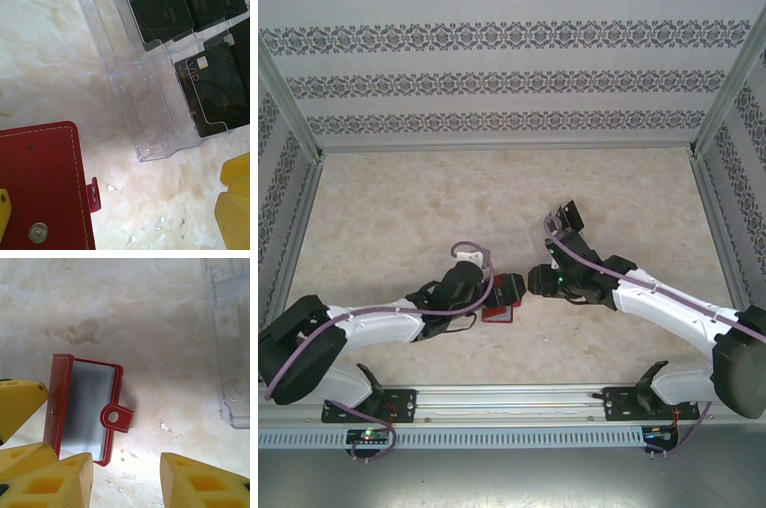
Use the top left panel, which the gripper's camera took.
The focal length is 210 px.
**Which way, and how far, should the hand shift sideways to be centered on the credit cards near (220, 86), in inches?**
Right 4.0 in

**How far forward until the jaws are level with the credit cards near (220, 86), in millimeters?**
123 mm

